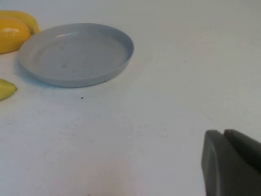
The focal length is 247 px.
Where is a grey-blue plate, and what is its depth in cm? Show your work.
Position in the image: (78, 53)
Edge pixels: (18, 61), (133, 49)
Size in the image = √((133 − 18)² + (61 − 49)²) = 116 px
True size ≈ 19.1 cm
Distance from the camera = focal length × true size ÷ size in the image = 247 × 19.1 ÷ 116 = 40.7 cm
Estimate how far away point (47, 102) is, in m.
0.352
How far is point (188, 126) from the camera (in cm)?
32.2
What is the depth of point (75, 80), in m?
0.362
